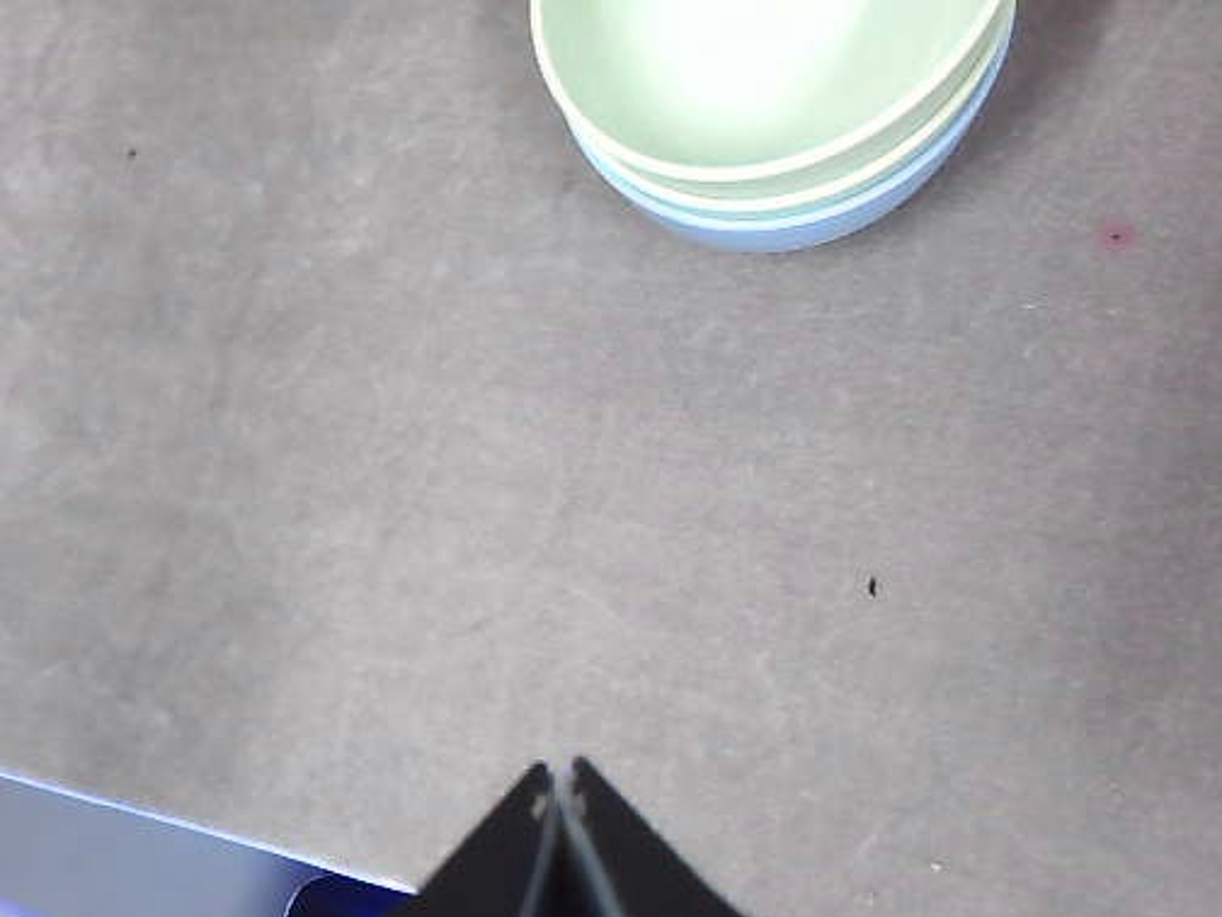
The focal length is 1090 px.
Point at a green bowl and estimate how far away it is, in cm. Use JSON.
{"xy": [697, 90], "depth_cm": 39.1}
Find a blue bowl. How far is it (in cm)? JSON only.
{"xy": [830, 219], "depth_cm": 32.3}
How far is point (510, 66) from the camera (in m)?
0.418
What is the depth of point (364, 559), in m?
0.397
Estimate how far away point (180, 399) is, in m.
0.430
